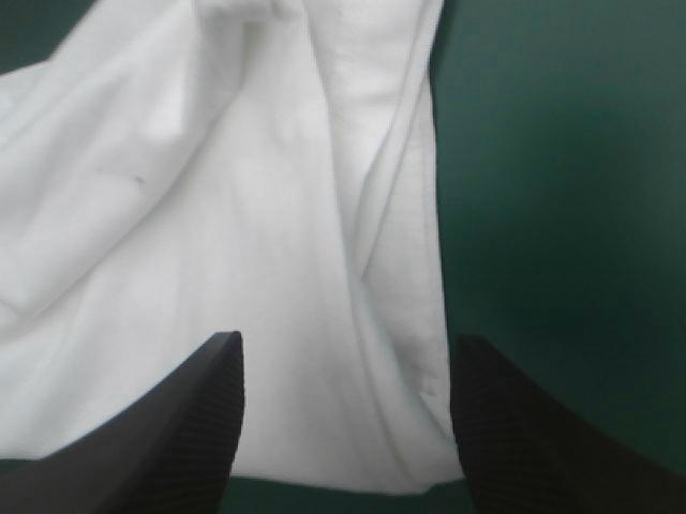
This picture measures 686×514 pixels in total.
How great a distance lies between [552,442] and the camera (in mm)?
76

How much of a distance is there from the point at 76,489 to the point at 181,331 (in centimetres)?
14.0

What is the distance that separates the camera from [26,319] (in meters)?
0.228

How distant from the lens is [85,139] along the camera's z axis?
181 millimetres

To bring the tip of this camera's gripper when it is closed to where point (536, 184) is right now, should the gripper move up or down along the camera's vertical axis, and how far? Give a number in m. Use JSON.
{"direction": "up", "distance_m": 0.045}

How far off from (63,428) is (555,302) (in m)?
0.210

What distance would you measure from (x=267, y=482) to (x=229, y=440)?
0.098m

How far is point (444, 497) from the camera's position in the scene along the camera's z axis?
0.168m

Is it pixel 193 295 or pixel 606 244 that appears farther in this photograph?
pixel 193 295

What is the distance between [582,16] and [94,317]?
0.661 feet

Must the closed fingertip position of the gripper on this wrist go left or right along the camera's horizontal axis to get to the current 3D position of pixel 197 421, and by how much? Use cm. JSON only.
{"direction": "left", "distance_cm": 2.6}

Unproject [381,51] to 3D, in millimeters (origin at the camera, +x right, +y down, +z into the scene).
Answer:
(11, -53, 156)

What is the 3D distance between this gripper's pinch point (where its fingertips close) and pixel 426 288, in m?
0.049

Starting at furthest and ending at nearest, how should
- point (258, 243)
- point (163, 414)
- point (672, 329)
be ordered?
1. point (258, 243)
2. point (672, 329)
3. point (163, 414)

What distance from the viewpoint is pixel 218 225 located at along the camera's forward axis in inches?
7.34

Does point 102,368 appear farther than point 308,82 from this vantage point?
Yes

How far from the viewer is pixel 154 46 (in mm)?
167

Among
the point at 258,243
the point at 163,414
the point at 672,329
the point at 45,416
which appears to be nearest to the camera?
the point at 163,414

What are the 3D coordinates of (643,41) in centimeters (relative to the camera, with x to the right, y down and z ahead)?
(7.5, -4.8, 13.4)

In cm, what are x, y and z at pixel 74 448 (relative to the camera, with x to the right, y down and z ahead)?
(-3.7, 3.0, 7.4)

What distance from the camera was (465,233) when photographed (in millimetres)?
157

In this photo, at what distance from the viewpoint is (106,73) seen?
0.171 m

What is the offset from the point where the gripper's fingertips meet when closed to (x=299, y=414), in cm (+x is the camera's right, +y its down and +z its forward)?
(-1.6, 2.9, 5.6)

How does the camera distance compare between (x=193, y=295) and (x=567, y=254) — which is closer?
(x=567, y=254)

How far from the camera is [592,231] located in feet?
0.470

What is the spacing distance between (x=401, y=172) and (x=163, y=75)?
8.0 cm
